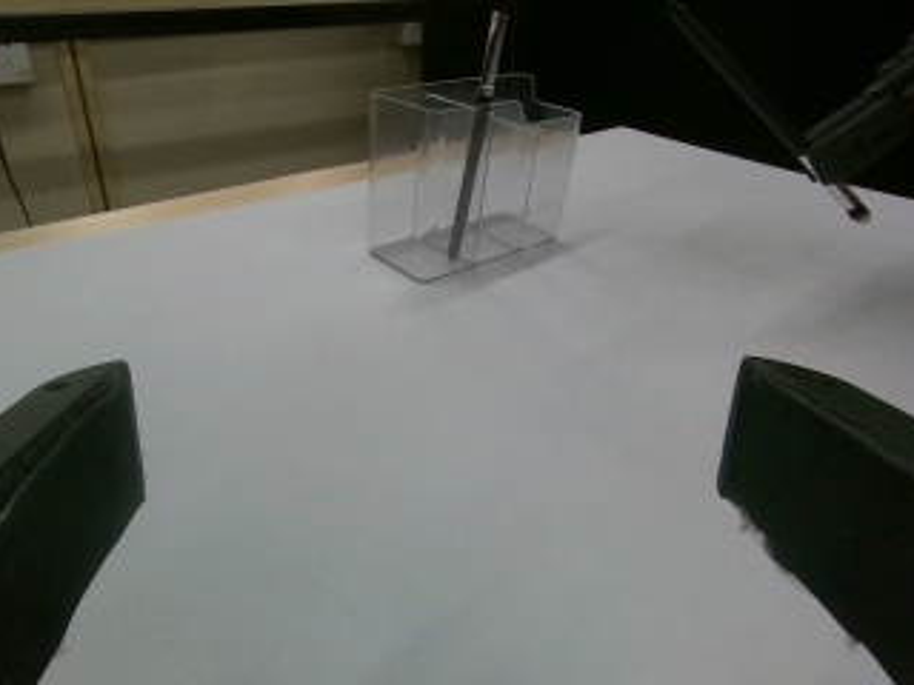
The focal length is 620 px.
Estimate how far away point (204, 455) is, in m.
0.24
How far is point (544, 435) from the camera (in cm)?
26.0
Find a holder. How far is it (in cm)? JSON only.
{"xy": [501, 172], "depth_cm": 36.3}
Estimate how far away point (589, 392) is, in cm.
28.6
